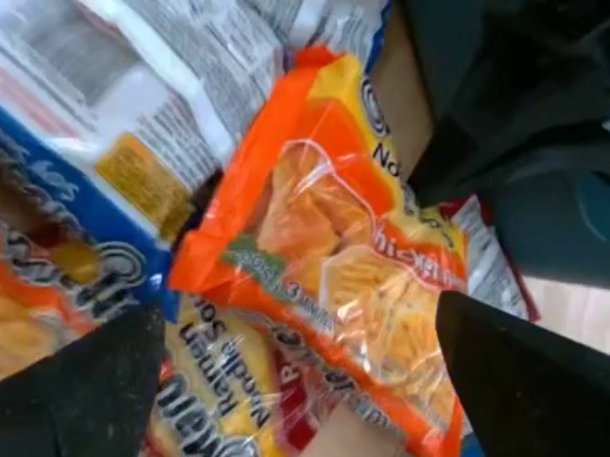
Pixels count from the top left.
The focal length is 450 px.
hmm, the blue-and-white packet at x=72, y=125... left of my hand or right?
It's left for the blue-and-white packet at x=72, y=125.
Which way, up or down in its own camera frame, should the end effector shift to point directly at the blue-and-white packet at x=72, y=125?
Go up to aim at the blue-and-white packet at x=72, y=125.
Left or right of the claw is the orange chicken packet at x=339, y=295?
Right!
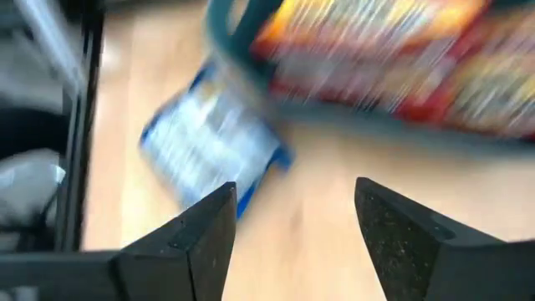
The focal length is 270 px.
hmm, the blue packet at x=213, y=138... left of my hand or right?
It's left for the blue packet at x=213, y=138.
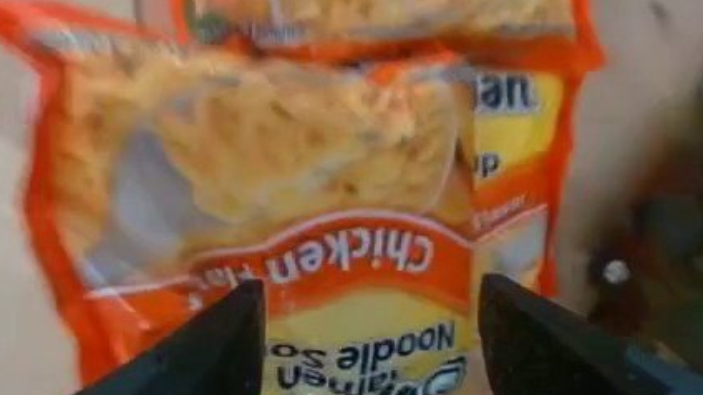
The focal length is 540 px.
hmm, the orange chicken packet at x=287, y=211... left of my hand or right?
It's left for the orange chicken packet at x=287, y=211.
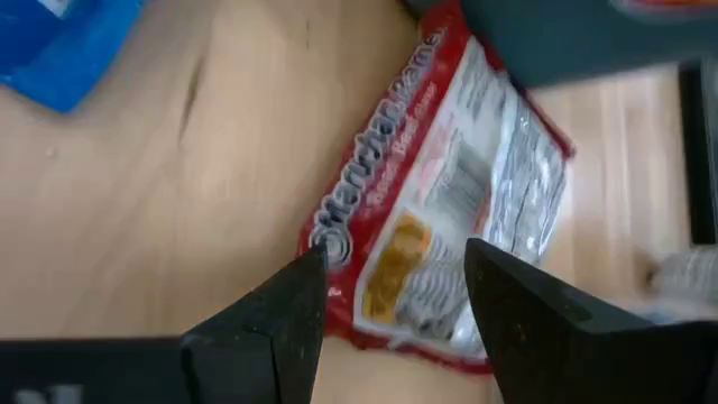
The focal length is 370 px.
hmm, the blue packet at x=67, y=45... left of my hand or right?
It's left for the blue packet at x=67, y=45.
